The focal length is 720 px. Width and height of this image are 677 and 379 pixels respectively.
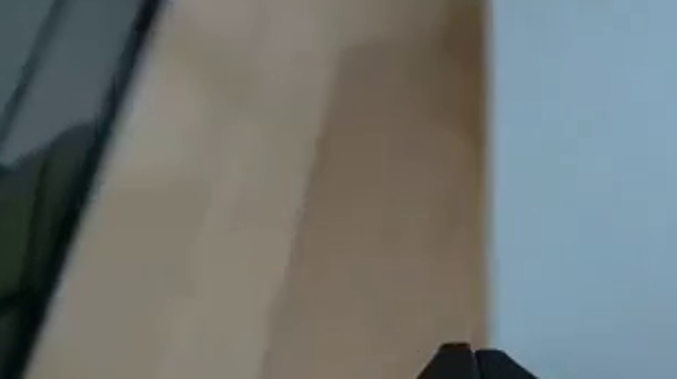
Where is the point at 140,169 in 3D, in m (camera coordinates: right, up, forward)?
(-0.087, 0.008, 0.332)

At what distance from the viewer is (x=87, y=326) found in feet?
0.966

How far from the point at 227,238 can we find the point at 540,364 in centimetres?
18.6

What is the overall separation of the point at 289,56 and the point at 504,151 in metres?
0.198

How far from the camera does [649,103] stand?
0.388 ft

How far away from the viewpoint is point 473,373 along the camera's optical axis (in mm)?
92

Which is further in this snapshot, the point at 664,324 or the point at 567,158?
the point at 567,158

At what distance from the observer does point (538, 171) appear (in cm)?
12.1

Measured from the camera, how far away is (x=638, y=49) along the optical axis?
0.125 metres

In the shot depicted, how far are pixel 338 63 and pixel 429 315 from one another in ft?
0.398

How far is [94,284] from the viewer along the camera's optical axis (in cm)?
30.7

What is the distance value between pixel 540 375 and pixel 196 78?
0.889 ft

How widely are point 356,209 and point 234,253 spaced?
2.06 inches

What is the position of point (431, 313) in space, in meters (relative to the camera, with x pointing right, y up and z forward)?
(0.028, -0.037, 0.212)

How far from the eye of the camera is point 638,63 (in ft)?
0.403

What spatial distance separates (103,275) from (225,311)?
0.248 feet

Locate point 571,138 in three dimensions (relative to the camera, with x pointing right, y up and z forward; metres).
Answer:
(0.040, 0.009, 0.121)

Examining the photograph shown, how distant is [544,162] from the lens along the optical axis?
0.121 m

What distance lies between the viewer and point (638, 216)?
0.109m
